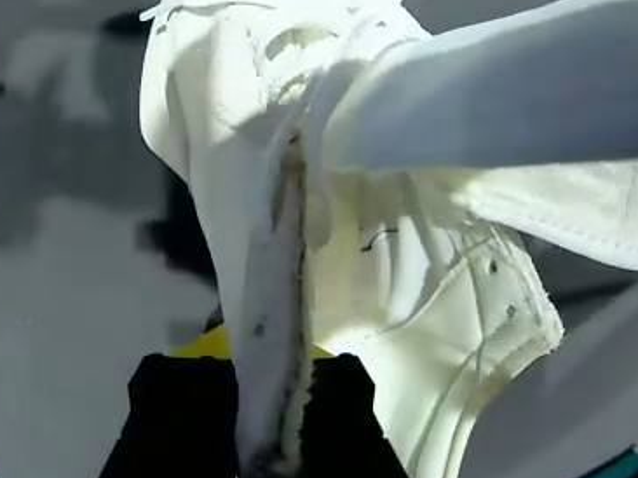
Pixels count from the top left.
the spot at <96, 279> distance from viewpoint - 19 cm.
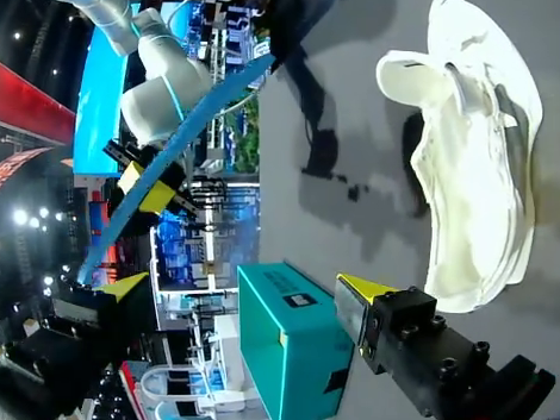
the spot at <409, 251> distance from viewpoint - 31 cm.
